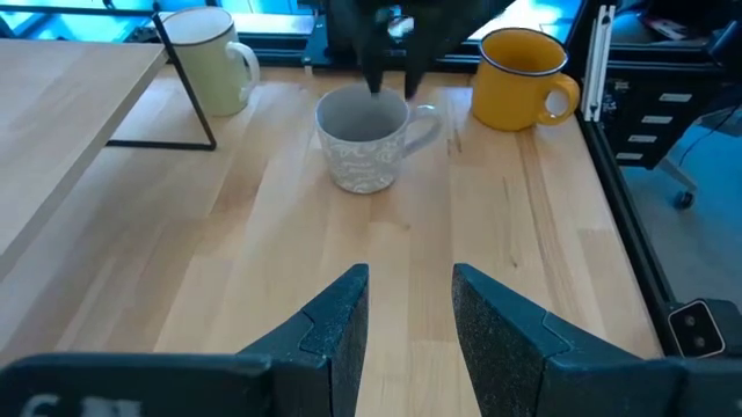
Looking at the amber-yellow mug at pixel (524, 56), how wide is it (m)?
0.120 m
